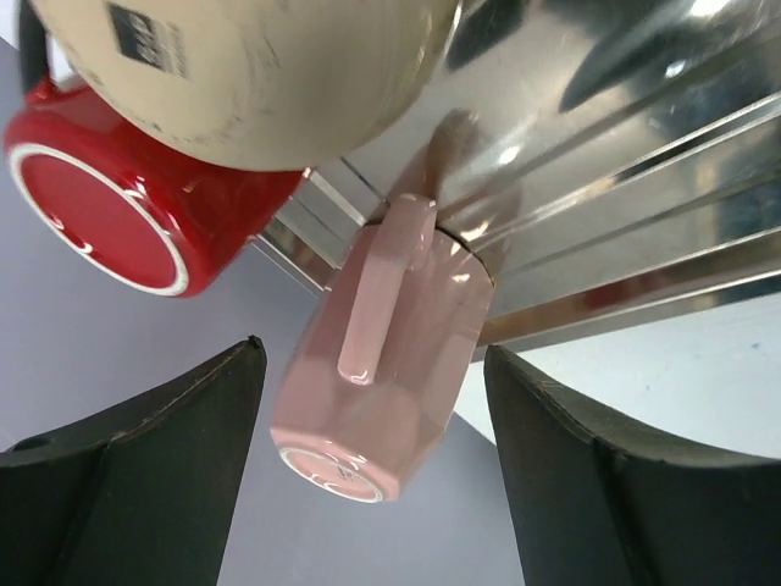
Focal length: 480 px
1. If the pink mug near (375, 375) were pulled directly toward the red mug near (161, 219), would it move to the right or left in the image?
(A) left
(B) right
(A)
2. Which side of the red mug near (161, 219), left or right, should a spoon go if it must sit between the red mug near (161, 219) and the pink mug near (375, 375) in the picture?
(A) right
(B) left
(A)
